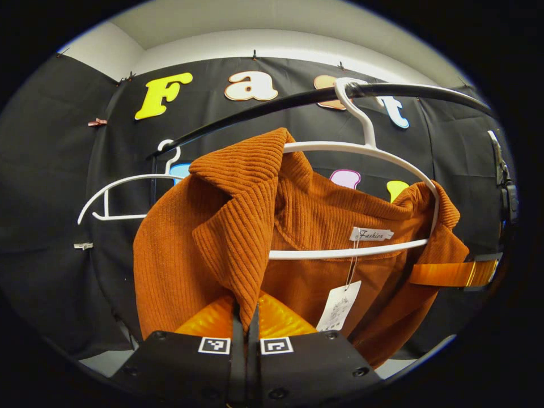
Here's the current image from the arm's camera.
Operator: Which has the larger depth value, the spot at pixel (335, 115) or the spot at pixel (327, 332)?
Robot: the spot at pixel (335, 115)
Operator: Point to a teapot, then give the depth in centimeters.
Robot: I can't find the teapot in this picture.
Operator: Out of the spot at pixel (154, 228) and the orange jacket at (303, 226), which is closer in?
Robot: The spot at pixel (154, 228) is in front.
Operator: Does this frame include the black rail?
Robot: Yes.
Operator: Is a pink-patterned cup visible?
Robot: No.
